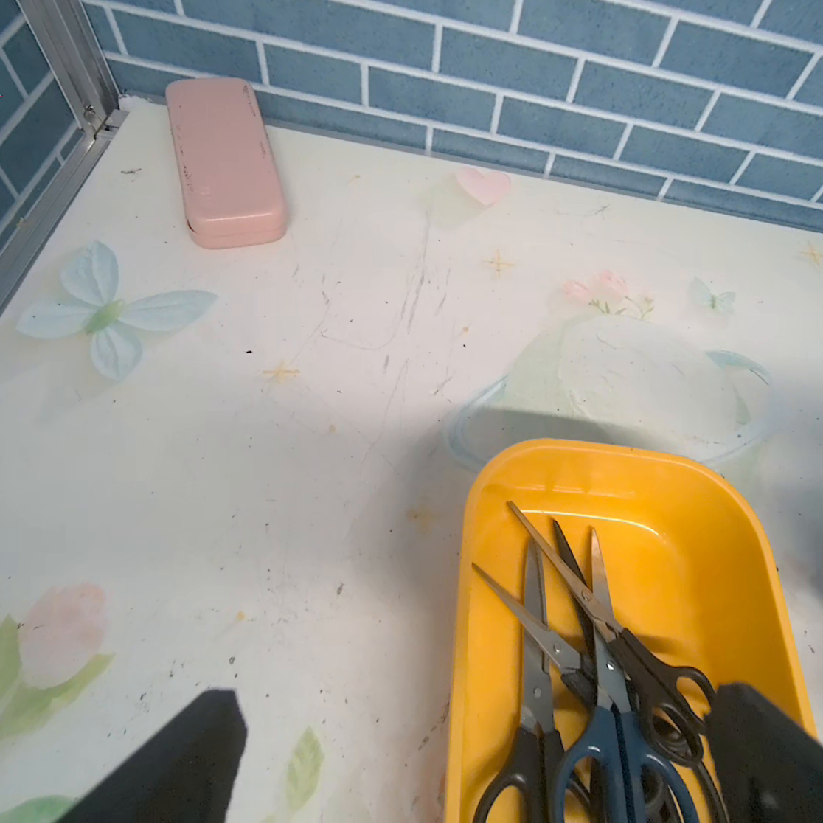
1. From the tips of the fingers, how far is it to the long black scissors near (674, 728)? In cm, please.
21.6
